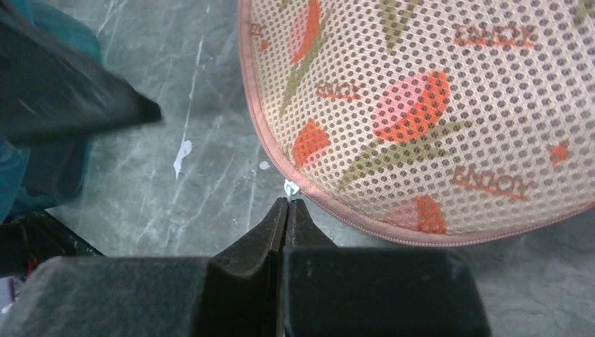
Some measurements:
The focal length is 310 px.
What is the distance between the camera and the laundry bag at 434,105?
105 mm
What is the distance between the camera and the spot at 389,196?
113 mm
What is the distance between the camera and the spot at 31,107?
98 mm
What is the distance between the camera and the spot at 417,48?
107 mm
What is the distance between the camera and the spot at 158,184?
258 mm
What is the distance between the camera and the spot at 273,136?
148 mm
